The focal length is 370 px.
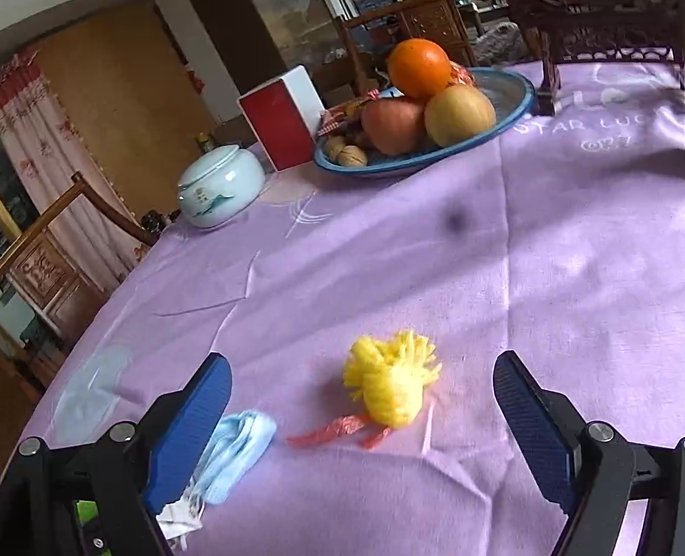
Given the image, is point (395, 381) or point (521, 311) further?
point (521, 311)

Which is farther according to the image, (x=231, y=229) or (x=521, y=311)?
(x=231, y=229)

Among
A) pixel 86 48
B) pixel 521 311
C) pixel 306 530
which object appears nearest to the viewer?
pixel 306 530

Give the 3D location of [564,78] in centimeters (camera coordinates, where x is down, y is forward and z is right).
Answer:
(-28.8, 40.5, 32.0)

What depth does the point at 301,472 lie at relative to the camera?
0.182m

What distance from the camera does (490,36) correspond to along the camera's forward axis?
7.103 feet

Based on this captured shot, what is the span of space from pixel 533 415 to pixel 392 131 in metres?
0.375

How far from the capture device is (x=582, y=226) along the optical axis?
0.216 metres

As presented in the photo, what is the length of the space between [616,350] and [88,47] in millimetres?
2529

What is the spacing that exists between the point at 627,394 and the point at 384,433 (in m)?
0.126

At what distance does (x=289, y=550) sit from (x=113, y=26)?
2675mm

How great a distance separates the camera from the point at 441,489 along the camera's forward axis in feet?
0.476

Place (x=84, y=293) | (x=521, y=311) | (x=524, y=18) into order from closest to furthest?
(x=521, y=311) < (x=524, y=18) < (x=84, y=293)

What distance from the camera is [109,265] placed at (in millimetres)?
1700

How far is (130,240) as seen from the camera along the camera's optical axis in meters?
1.762

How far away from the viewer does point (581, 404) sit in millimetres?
140

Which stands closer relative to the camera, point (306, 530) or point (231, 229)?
point (306, 530)

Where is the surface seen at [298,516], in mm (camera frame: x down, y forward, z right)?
(125, 162, -24)

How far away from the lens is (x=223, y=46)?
6.682ft

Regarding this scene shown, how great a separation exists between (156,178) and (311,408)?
220.3cm

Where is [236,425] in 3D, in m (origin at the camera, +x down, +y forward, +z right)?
(0.087, 0.199, -0.063)

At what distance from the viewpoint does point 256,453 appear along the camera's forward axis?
190 mm

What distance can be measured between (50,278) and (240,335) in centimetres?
83.0
